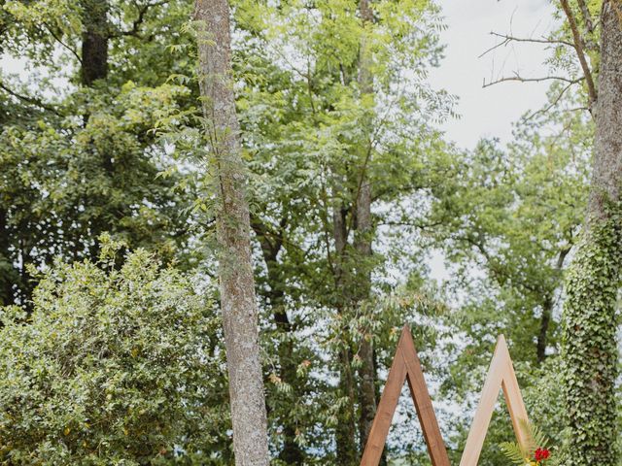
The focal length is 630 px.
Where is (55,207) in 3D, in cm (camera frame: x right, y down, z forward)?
(-305, -31, 756)

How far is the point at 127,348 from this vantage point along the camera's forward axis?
5.50 m

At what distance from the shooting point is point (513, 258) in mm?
10898

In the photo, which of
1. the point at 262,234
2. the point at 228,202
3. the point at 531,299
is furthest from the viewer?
the point at 531,299

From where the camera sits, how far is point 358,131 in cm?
711

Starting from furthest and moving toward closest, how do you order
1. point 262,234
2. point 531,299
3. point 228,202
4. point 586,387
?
point 531,299 > point 262,234 > point 586,387 > point 228,202

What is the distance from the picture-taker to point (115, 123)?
7477 mm

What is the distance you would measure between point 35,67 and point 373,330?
5.92m

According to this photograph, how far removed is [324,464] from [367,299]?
2.29m

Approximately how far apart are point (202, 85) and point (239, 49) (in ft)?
13.3

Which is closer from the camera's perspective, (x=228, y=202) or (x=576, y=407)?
(x=228, y=202)

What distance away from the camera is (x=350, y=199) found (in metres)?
7.81

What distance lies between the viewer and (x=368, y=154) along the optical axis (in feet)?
24.8

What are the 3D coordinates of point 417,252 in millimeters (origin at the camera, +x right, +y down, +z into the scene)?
(1836, 344, 10922)

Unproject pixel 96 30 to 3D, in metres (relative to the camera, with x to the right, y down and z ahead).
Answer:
(-2.81, -2.66, 8.30)

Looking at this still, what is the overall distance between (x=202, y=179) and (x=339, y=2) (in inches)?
135

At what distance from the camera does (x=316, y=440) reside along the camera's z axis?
909cm

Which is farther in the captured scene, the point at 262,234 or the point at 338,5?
the point at 262,234

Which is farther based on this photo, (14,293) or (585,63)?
(14,293)

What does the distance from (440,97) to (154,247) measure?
12.5 ft

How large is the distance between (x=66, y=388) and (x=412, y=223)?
682cm

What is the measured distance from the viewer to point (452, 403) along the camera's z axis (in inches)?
416

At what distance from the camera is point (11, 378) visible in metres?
5.02
